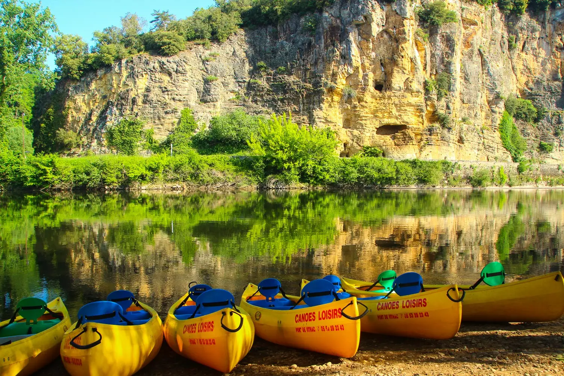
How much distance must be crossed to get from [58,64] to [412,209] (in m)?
46.8

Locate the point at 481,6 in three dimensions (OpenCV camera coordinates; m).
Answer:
(24.59, -22.37, 52.62)

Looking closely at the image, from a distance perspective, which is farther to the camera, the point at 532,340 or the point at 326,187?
the point at 326,187

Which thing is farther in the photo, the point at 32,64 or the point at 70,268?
the point at 32,64

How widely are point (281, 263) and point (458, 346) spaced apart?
5705 millimetres

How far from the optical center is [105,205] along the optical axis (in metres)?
25.8

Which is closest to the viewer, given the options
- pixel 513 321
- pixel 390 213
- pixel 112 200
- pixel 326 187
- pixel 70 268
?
pixel 513 321

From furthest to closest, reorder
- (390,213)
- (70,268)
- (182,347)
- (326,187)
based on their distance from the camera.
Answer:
(326,187), (390,213), (70,268), (182,347)

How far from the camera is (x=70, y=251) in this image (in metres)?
12.6

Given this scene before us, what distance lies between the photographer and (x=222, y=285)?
29.7 feet

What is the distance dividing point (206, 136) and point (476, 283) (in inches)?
1590

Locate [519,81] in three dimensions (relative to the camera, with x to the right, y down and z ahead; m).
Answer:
(32.38, -14.46, 58.22)

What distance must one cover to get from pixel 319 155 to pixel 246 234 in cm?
2673

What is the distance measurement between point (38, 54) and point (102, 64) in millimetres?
26655

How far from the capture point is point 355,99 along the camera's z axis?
4625 centimetres

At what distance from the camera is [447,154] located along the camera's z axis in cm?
4647

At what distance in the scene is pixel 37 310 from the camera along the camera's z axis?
5895 millimetres

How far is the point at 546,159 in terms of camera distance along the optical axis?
180 ft

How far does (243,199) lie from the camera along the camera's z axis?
29609 mm

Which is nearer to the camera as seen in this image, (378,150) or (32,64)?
(32,64)

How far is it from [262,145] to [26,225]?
27.3 metres

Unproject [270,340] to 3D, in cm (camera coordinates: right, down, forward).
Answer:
(-16, 219, 611)

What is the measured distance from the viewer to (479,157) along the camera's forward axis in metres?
49.4
